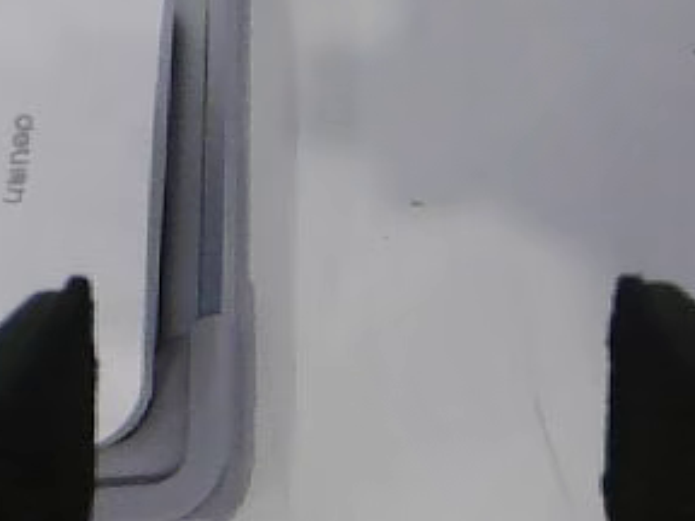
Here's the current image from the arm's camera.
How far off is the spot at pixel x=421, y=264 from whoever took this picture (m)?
Depth: 0.314 m.
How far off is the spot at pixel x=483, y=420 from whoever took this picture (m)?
Depth: 0.302 m.
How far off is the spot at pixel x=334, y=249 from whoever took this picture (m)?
Depth: 0.317 m.
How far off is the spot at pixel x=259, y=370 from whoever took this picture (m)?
Depth: 0.310 m.
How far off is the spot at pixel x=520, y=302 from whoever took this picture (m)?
Depth: 0.310 m.
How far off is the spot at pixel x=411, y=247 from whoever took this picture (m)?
Depth: 0.316 m.
